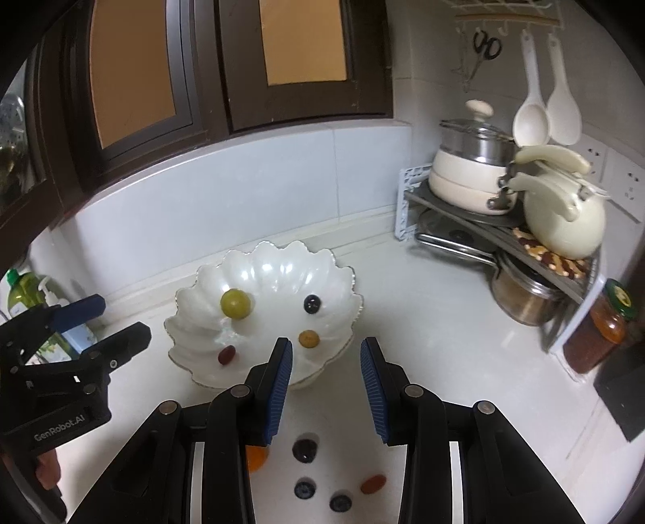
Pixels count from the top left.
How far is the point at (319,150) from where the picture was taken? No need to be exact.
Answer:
0.40 m or so.
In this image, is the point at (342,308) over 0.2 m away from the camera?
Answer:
yes
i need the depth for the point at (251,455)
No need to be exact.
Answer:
Estimated at 0.20 m.
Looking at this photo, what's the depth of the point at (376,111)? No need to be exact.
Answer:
I'd estimate 0.45 m.
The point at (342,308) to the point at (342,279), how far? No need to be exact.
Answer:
Around 0.05 m, point to point.
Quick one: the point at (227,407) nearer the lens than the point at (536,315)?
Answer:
yes
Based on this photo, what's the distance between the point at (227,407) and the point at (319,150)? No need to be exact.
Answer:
Straight line: 0.43 m.
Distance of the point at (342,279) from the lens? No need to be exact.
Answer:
Roughly 0.36 m from the viewpoint.
